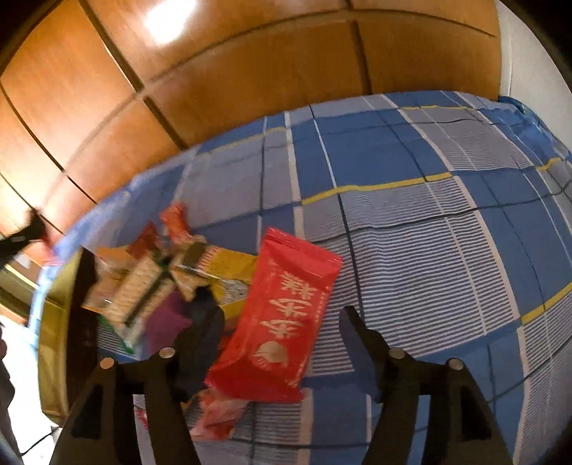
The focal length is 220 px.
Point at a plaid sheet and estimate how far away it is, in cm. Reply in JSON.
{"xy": [428, 250], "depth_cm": 14.4}
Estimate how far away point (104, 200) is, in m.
0.431
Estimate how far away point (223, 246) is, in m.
0.210
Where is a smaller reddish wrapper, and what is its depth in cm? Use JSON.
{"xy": [218, 415], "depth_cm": 10.3}
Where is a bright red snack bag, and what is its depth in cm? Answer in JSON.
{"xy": [282, 314], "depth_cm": 12.8}
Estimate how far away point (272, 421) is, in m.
0.115
